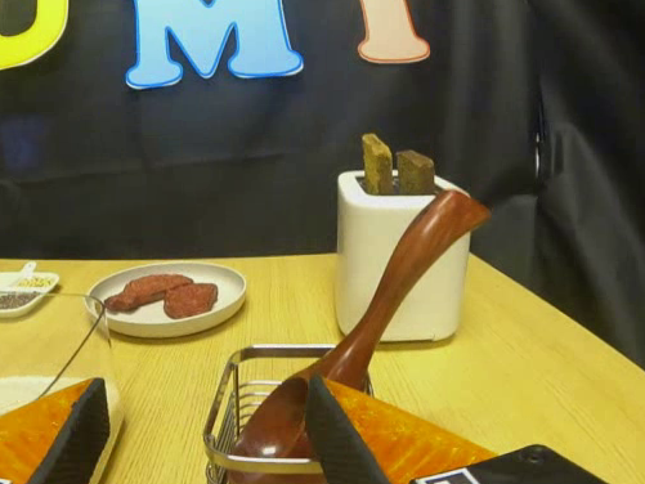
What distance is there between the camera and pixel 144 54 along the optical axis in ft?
2.038

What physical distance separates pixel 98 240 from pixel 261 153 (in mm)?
356

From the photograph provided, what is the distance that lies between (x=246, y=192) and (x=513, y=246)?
22.57 inches

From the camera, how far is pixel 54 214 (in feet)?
2.124

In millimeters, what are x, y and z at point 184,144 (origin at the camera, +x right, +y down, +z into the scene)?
(-238, -196, 680)

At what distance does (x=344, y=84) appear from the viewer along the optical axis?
28.69 inches

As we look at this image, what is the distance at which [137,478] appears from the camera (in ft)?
0.700

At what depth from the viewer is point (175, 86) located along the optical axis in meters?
0.651

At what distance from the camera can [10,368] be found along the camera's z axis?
0.999ft

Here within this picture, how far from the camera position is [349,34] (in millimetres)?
711

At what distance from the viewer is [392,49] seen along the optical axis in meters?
0.739

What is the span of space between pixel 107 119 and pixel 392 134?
53.7 cm

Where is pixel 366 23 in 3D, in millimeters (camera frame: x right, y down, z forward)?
(116, -479, 716)

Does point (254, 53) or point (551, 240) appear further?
point (551, 240)

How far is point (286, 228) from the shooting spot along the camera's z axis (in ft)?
2.496

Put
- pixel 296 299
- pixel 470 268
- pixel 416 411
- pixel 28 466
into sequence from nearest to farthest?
1. pixel 28 466
2. pixel 416 411
3. pixel 296 299
4. pixel 470 268

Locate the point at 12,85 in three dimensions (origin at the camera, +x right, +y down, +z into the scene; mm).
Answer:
(-566, -339, 561)

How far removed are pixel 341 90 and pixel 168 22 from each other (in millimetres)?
357

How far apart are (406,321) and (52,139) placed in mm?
678

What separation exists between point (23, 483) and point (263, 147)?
706 mm

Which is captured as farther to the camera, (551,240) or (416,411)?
(551,240)

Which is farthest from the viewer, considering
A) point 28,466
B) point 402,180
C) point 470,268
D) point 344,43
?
point 344,43

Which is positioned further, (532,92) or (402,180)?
(532,92)
